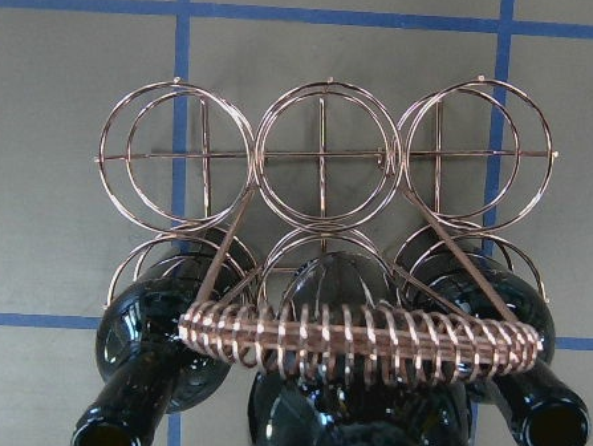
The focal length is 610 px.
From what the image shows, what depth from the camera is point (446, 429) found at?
0.151m

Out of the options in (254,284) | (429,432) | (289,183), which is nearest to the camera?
(429,432)

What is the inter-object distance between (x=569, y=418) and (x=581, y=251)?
28.2 centimetres

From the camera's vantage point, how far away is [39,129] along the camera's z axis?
46.7cm

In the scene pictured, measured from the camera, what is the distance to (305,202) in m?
0.466

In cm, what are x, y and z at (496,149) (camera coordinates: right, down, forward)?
(15.1, -5.6, 45.7)

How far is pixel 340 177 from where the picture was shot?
1.517 ft

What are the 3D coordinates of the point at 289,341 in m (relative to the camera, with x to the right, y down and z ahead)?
(-0.002, 0.029, 0.152)

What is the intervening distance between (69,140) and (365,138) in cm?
22.1

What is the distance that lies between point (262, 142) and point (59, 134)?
15.4cm

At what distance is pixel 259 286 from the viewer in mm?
437

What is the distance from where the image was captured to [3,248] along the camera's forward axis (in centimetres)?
48.0

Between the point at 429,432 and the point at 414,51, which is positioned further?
the point at 414,51

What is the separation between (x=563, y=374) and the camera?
48.1cm

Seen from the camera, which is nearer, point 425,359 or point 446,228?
point 425,359

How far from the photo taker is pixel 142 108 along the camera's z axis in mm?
463

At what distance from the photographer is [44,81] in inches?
18.21

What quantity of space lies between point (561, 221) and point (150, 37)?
1.111 ft

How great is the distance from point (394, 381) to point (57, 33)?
403mm

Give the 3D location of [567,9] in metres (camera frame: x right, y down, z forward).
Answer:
(0.199, -0.157, 0.444)

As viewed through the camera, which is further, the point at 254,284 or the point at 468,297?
the point at 254,284

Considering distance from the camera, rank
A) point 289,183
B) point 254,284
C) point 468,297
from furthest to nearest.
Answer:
point 289,183, point 254,284, point 468,297

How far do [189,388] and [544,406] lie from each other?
16.8 cm
